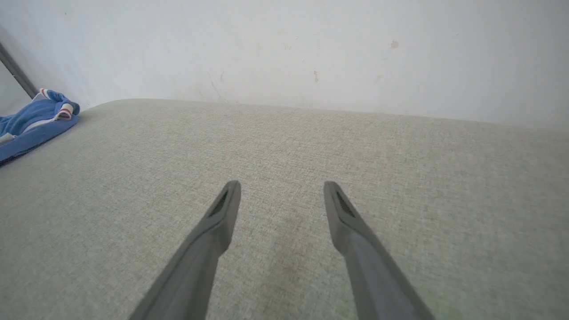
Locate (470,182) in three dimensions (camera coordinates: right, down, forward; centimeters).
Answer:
(13.7, 1.7, 15.7)

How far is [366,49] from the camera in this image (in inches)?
13.13

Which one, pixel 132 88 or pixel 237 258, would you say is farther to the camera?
pixel 132 88

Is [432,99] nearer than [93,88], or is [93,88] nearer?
[432,99]

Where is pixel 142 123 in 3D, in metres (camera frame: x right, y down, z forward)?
(-0.211, -0.054, 0.327)

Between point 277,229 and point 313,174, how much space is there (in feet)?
0.198

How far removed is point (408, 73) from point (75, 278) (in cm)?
42.7

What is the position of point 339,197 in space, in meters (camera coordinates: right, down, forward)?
(0.025, 0.017, 0.098)

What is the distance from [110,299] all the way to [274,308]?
94mm

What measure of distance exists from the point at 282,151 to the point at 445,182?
13.5 cm

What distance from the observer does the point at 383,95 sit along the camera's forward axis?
364 millimetres

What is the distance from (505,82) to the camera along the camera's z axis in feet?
0.908

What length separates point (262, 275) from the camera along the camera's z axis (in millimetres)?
119

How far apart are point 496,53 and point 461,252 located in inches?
11.49

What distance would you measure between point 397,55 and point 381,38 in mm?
34

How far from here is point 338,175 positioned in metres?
0.179

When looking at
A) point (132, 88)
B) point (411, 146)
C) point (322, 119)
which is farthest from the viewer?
point (132, 88)

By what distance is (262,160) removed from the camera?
8.18 inches

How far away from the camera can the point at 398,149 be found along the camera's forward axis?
0.200 metres

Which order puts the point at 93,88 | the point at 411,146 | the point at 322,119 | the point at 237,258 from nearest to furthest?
the point at 237,258 < the point at 411,146 < the point at 322,119 < the point at 93,88

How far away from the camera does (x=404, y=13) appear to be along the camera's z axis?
28.5cm

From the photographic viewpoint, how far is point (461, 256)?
0.116 metres

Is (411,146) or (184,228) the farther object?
(411,146)
